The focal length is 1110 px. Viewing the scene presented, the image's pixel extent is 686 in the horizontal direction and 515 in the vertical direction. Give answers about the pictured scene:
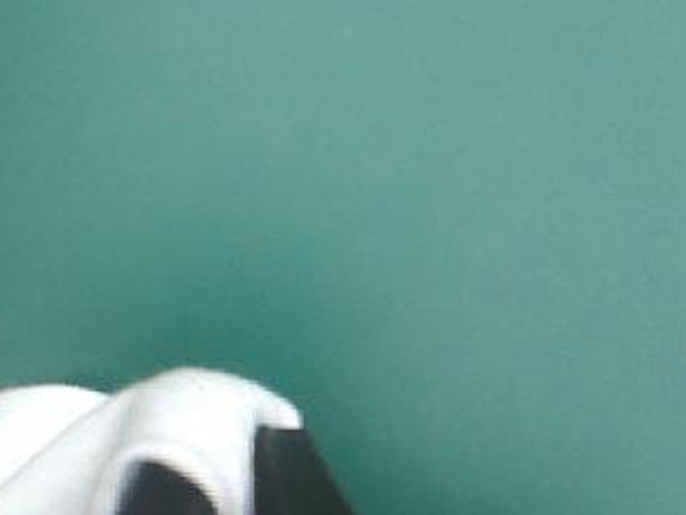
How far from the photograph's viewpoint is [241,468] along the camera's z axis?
0.107m

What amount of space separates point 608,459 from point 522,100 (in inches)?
2.03

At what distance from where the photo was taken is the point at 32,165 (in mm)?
157

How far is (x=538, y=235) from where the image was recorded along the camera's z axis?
0.161 meters

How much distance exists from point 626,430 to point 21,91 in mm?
98

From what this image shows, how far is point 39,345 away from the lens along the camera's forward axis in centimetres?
15.5

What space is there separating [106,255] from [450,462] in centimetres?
5.6

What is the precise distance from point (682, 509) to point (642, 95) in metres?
0.058

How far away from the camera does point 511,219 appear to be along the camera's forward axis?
161 mm

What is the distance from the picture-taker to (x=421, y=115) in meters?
0.161

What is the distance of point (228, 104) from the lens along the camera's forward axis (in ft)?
0.523

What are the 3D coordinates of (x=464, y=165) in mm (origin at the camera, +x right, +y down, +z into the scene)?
(17, -13, 161)

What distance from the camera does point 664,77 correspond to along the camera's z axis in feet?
0.538

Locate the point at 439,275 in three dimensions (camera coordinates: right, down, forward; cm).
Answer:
(1.4, 0.2, 16.0)

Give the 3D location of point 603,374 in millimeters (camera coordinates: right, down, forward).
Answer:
(36, 16, 161)

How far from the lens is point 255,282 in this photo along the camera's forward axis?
158 millimetres

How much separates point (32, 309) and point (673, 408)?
0.297 ft

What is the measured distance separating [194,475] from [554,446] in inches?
2.78
